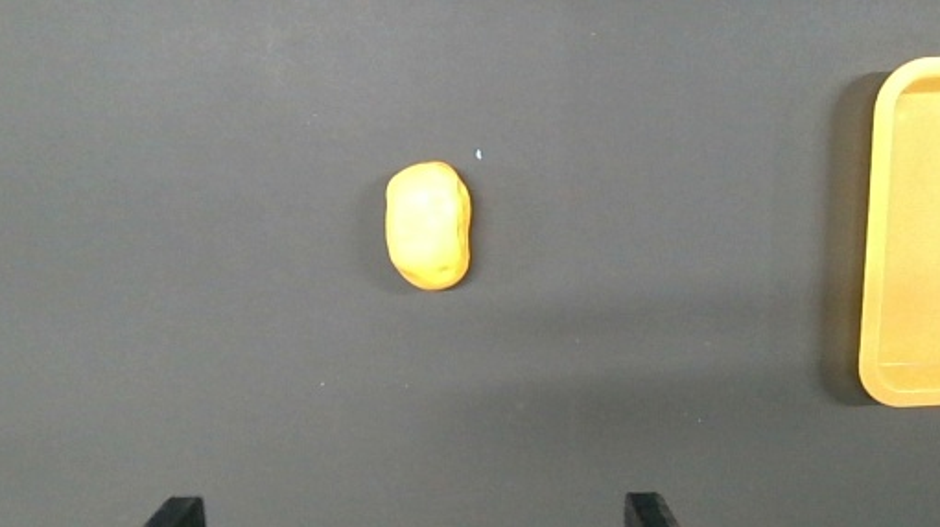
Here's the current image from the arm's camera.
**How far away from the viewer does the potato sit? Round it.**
The potato is at a depth of 50 centimeters.

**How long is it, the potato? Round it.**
The maximum extent of the potato is roughly 9 centimeters.

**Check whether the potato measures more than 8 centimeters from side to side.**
No

